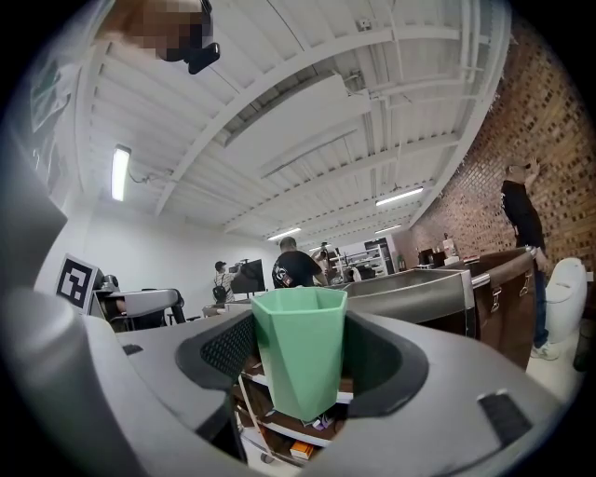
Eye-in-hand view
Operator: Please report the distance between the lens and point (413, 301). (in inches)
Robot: About 8.6 in.
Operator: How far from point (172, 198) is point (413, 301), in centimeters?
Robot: About 359.6 cm.
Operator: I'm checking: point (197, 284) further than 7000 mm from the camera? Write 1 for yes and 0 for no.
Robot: 0
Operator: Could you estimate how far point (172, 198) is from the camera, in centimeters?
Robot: About 222.8 cm.
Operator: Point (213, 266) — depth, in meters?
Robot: About 3.401 m.
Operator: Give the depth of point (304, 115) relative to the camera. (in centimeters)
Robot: About 113.6 cm.
